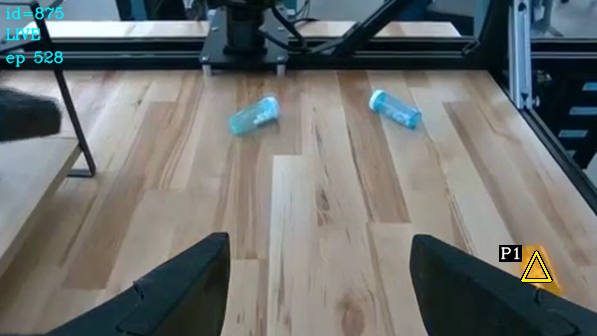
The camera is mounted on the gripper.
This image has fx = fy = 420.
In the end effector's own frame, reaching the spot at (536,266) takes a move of 18.9 cm right, 12.5 cm down and 19.8 cm forward.
